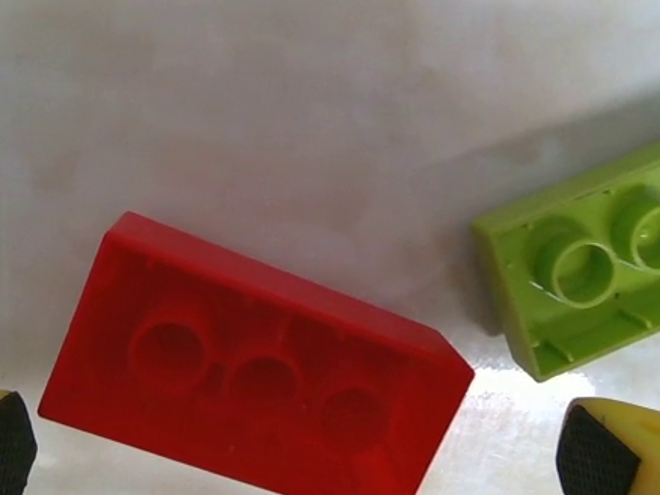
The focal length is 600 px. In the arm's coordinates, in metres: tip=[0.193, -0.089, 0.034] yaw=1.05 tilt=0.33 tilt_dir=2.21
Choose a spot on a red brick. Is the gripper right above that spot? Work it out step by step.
Red brick: pixel (252, 393)
Where the gripper would land: (287, 400)
Gap right in the image ≈ -0.005 m
Gap up in the image ≈ 0.001 m
Image right, in the arm's axes = (cos(yaw), sin(yaw)) = (cos(1.05), sin(1.05)) = (0.498, 0.867)
Image up, in the arm's axes = (-sin(yaw), cos(yaw)) = (-0.867, 0.498)
Move = gap right * image right + gap up * image up = -0.005 * (0.498, 0.867) + 0.001 * (-0.867, 0.498) = (-0.003, -0.004) m
Goal = tip + move = (0.193, -0.089) + (-0.003, -0.004) = (0.190, -0.093) m
Length of the move = sqrt((-0.003)^2 + (-0.004)^2) = 0.005 m
Lined up (within 0.02 m)? 0.005 < 0.02, so yes
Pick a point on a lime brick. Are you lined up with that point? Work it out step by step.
Lime brick: pixel (638, 240)
Where the gripper would land: (287, 400)
Gap right in the image ≈ 0.069 m
Gap up in the image ≈ 0.025 m
Image right, in the arm's axes = (cos(yaw), sin(yaw)) = (cos(1.05), sin(1.05)) = (0.498, 0.867)
Image up, in the arm's axes = (-sin(yaw), cos(yaw)) = (-0.867, 0.498)
Move = gap right * image right + gap up * image up = 0.069 * (0.498, 0.867) + 0.025 * (-0.867, 0.498) = (0.013, 0.072) m
Goal = tip + move = (0.193, -0.089) + (0.013, 0.072) = (0.206, -0.017) m
Length of the move = sqrt(0.013^2 + 0.072^2) = 0.073 m
Lined up (within 0.02 m)? 0.073 >= 0.02, so no
